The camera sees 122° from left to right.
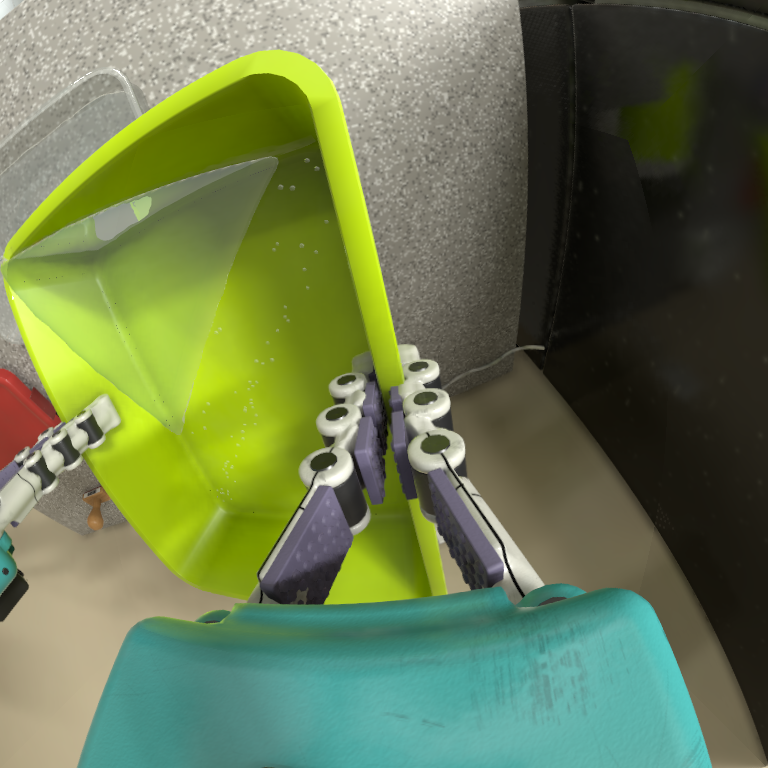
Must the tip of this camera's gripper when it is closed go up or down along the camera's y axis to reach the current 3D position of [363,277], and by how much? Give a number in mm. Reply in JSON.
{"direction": "up", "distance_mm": 35}

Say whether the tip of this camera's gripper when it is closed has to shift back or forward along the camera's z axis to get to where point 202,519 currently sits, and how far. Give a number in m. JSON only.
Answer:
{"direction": "forward", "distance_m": 0.139}

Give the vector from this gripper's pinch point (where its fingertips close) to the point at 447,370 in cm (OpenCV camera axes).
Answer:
(10.1, -2.4, 43.2)

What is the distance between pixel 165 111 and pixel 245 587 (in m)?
0.309

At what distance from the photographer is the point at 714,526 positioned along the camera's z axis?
287 mm

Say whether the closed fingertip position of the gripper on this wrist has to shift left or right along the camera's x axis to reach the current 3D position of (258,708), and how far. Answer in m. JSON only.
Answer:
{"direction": "left", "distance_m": 0.017}

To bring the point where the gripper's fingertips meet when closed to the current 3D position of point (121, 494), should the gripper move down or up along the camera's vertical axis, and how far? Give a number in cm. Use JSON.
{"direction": "down", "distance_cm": 8.1}

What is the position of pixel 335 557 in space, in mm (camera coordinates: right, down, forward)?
(-12, 44, 85)

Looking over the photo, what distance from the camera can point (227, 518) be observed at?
0.308 m

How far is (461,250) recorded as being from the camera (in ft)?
1.389

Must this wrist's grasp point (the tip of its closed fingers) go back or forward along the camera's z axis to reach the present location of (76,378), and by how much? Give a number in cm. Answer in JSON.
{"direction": "forward", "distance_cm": 3.6}

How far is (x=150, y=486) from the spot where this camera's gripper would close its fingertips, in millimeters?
225

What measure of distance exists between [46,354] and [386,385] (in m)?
0.226

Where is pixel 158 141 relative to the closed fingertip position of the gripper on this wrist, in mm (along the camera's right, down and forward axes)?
(-91, -97, -50)

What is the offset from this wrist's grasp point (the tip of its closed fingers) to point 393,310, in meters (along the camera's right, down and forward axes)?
(0.010, -0.096, 0.307)

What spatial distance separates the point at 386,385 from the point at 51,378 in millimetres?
224

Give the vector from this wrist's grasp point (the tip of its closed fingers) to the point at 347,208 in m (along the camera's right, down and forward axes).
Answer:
(-0.013, -0.054, -0.050)

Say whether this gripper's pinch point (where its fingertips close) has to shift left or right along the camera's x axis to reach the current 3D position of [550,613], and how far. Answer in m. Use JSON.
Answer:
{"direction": "right", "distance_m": 0.018}

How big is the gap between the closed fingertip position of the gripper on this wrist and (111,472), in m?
0.220

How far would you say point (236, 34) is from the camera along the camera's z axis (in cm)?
17.9
